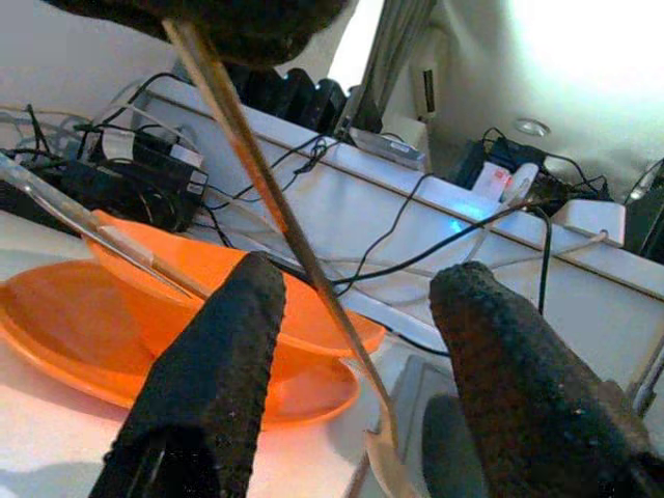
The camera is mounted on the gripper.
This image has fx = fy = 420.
Query: Identify whichever of the surface at (488, 215) and the surface at (89, 216) lies farther from the camera.
Result: The surface at (488, 215)
Query: Say the depth of the surface at (524, 219). Report lengths in m.
Result: 0.556 m
Query: Would the surface at (410, 156) be more than 1 m from the camera in this shot? Answer yes or no.
Result: No
Query: Camera-to-surface at (558, 191) range in m?
Result: 0.583 m
Query: Check if the surface at (487, 182) is closer to camera than the surface at (621, 380). Answer yes or no.
Result: No
Query: Please determine how far apart the surface at (487, 182) and the surface at (410, 156) are. Report lengths in m.
Result: 0.144 m
